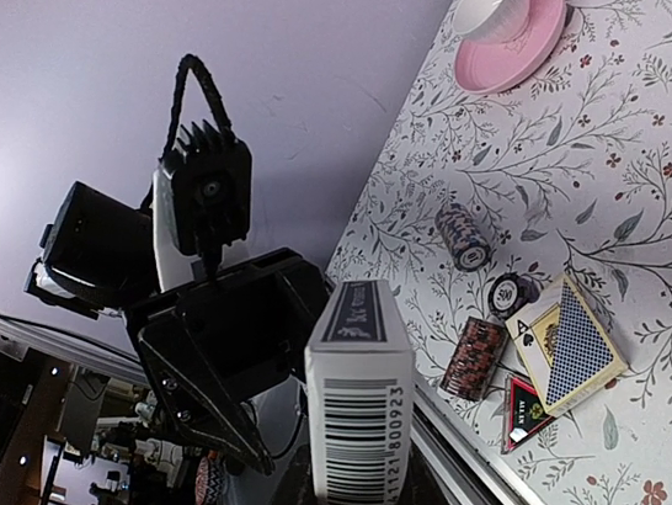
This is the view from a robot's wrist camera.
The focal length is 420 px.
range to the surface at (480, 35): 17.7 inches
the surface at (408, 288) observed depth: 20.1 inches
deeper of the surface at (506, 21) and the surface at (668, 431): The surface at (506, 21)
